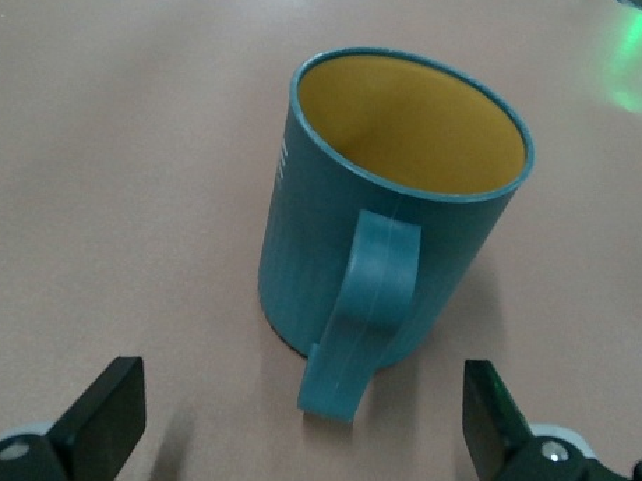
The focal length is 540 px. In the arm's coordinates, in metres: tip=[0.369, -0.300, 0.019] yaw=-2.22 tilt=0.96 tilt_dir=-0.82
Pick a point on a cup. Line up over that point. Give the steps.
Cup: pixel (378, 215)
Spot straight below the gripper: (306, 369)
Error right in the image ~ 0.010 m
Error up in the image ~ 0.019 m
Image right, in the arm's axes = (cos(yaw), sin(yaw)) = (cos(-2.22), sin(-2.22)) = (-0.605, -0.797)
Image up, in the arm's axes = (-sin(yaw), cos(yaw)) = (0.797, -0.605)
Move = error right * image right + error up * image up = 0.010 * (-0.605, -0.797) + 0.019 * (0.797, -0.605) = (0.009, -0.019) m
Target = tip + move = (0.369, -0.300) + (0.009, -0.019) = (0.378, -0.319) m
Length of the move = sqrt(0.009**2 + (-0.019)**2) = 0.021 m
Already lined up (within 0.02 m)? 0.021 >= 0.02, so no
